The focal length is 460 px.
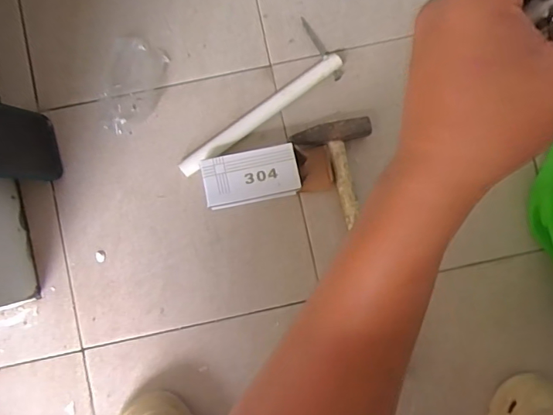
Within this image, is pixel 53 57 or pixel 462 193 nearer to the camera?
pixel 462 193

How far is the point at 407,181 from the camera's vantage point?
23.5 centimetres

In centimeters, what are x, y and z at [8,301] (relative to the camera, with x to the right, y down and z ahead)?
(-28.6, 10.0, 47.4)

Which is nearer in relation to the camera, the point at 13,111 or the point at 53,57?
the point at 13,111

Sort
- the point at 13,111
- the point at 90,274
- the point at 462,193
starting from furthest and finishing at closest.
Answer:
1. the point at 90,274
2. the point at 13,111
3. the point at 462,193

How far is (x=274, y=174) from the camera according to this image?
20.66 inches

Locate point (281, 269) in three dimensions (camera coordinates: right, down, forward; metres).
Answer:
(0.005, 0.076, 0.570)

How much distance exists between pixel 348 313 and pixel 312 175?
332 millimetres

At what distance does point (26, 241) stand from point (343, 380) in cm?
43.8

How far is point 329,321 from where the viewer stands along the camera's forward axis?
257mm

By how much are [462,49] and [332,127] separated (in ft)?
1.160

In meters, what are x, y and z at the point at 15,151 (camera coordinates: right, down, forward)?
(-0.285, -0.061, 0.487)

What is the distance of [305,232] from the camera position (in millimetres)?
574

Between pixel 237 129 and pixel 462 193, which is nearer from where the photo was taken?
pixel 462 193

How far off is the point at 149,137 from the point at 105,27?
0.491ft

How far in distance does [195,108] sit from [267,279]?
9.04 inches

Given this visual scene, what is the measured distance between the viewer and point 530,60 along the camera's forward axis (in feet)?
0.677

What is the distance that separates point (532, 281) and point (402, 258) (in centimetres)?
44.4

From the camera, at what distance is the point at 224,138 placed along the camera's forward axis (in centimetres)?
56.4

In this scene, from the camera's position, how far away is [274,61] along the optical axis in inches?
23.00

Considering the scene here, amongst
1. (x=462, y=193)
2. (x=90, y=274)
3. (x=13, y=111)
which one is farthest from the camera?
(x=90, y=274)

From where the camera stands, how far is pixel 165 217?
558 millimetres

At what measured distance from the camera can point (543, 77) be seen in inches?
8.13
